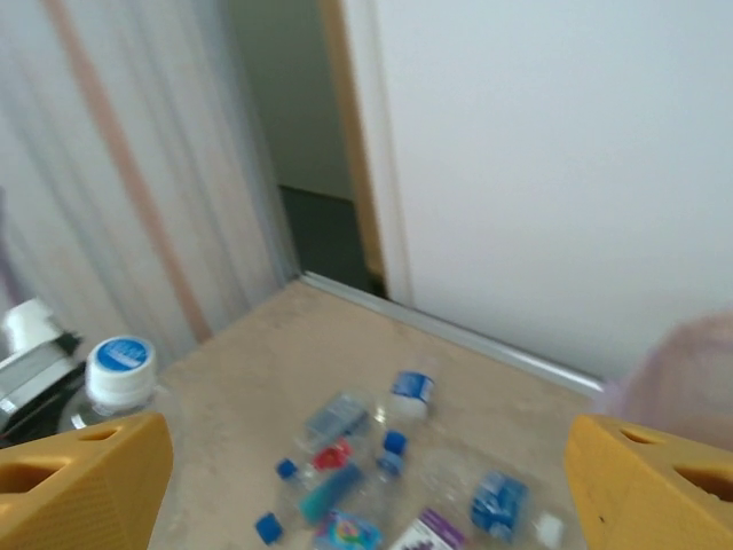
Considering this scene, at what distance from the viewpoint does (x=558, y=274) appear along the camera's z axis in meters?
0.703

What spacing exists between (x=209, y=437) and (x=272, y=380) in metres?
0.135

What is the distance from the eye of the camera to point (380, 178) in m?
0.856

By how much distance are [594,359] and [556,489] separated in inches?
10.60

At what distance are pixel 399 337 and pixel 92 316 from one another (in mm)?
550

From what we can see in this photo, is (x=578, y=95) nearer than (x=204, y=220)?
Yes

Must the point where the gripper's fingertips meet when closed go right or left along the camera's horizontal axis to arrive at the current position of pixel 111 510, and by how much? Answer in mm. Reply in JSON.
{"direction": "left", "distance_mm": 43}

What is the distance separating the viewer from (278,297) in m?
1.004

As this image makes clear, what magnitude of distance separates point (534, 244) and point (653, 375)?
42.6cm

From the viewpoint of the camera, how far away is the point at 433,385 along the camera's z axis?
662 millimetres

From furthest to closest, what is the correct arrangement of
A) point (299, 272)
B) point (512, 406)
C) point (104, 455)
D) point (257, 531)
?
point (299, 272) → point (512, 406) → point (257, 531) → point (104, 455)

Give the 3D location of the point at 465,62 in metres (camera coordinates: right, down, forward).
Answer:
(0.143, -0.295, 0.631)

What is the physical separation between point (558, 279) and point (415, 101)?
0.362m

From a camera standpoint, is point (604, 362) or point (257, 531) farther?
point (604, 362)

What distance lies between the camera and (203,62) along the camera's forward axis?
827 millimetres

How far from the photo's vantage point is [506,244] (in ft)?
2.433

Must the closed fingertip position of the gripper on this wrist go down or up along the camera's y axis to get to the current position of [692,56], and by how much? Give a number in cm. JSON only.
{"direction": "up", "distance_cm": 25.6}

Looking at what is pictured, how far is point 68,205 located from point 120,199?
8.2cm

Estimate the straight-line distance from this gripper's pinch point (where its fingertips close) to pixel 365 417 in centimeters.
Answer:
58.0

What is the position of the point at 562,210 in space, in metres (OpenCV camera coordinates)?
(0.285, -0.089, 0.644)

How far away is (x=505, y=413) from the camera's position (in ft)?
2.124

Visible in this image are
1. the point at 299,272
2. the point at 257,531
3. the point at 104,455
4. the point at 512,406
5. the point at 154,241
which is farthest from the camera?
the point at 299,272

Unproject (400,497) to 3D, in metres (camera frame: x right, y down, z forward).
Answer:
(0.046, 0.282, 0.561)

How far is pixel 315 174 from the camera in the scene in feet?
10.458

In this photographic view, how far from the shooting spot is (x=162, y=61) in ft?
2.541

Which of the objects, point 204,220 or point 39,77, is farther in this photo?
point 204,220

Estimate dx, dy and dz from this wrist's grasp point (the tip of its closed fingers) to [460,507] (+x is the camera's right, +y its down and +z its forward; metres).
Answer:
(0.111, 0.236, 0.422)
